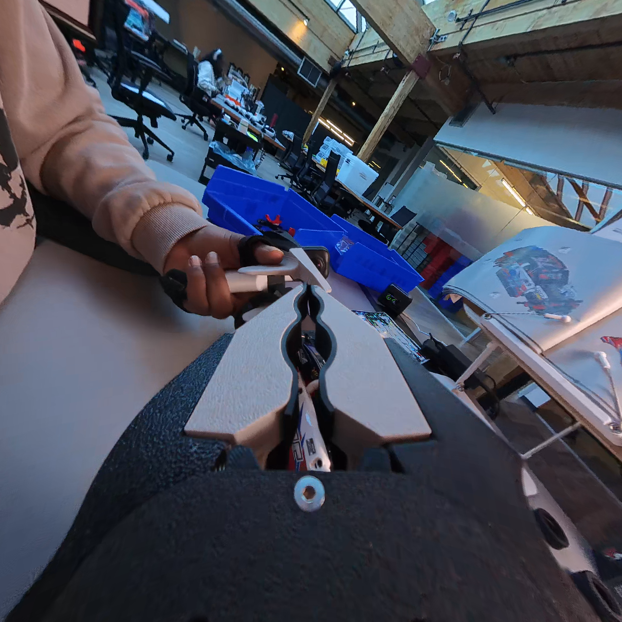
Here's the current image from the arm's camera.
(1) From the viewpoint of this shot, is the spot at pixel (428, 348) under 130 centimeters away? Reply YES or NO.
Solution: YES
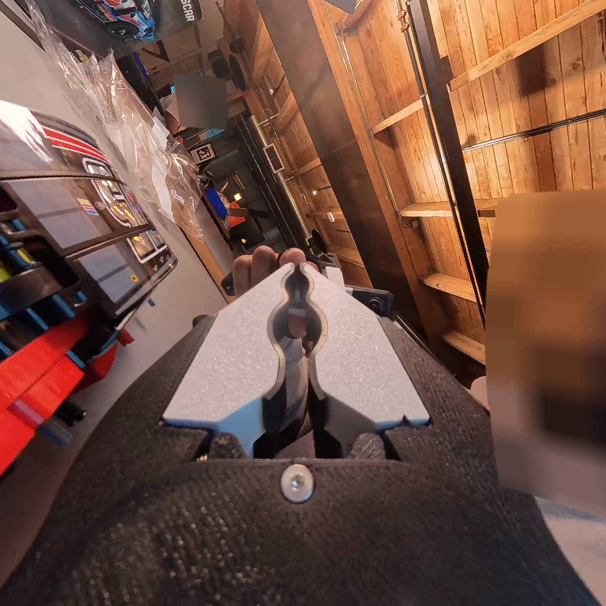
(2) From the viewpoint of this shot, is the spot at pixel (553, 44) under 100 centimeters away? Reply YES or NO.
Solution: NO
